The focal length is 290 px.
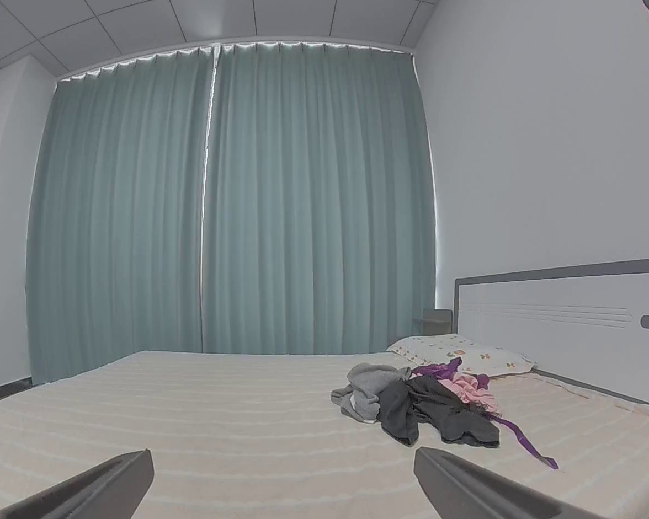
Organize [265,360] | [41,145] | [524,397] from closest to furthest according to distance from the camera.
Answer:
[524,397], [265,360], [41,145]

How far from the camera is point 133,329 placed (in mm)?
1745

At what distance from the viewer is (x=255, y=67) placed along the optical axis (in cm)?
215.0

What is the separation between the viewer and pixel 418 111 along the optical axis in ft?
7.463

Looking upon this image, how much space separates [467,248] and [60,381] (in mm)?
2199

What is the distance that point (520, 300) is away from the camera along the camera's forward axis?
1219 millimetres

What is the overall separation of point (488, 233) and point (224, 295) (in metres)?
1.680

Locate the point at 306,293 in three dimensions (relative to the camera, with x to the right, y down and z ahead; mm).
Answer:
(-121, 231, 1950)

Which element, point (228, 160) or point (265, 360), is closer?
point (265, 360)

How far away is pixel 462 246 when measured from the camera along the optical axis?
177.6cm

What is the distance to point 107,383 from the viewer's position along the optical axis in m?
0.798

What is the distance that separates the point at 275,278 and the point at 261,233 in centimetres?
32.6

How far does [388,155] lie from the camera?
218.6cm

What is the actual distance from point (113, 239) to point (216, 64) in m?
1.644

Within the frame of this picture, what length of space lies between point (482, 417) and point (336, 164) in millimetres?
1870

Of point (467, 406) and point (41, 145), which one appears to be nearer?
point (467, 406)

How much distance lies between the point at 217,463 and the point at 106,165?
240.6 cm

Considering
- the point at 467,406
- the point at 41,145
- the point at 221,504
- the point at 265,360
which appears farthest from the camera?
the point at 41,145

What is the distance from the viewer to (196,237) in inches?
74.56

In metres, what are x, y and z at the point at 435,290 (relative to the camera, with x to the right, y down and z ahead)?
(0.834, 0.215, 2.102)

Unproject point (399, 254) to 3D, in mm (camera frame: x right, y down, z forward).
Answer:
(550, -44, 2101)

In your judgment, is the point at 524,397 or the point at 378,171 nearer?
the point at 524,397

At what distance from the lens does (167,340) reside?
1767 mm
